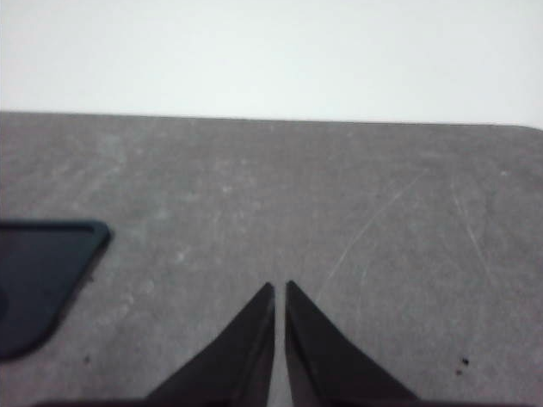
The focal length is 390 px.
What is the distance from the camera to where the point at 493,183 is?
0.514 meters

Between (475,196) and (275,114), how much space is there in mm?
367

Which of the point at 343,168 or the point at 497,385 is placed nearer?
the point at 497,385

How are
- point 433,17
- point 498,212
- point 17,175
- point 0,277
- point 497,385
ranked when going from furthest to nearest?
point 433,17 → point 17,175 → point 498,212 → point 0,277 → point 497,385

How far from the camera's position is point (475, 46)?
64.5 cm

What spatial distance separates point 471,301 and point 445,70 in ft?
1.579

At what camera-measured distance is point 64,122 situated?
658 mm

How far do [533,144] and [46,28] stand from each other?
2.695 ft

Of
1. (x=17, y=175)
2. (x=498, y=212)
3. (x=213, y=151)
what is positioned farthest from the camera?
(x=213, y=151)

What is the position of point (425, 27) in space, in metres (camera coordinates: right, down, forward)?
(0.251, -0.287, 0.632)

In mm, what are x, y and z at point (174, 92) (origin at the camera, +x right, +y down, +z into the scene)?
(-171, -195, 686)

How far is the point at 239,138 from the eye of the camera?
2.054 feet

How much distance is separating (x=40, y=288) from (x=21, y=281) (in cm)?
2.0

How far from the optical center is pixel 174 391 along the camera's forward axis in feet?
0.227

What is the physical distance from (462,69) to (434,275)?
1.541ft

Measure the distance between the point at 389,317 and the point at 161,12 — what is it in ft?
1.873

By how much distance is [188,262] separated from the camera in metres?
0.356

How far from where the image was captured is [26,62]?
660 millimetres

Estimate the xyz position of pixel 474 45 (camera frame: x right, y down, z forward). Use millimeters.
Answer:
(339, -265, 644)

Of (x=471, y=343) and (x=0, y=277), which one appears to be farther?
(x=0, y=277)

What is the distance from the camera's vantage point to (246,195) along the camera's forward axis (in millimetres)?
465

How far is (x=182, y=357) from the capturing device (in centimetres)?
26.8

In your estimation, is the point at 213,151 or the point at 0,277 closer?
the point at 0,277
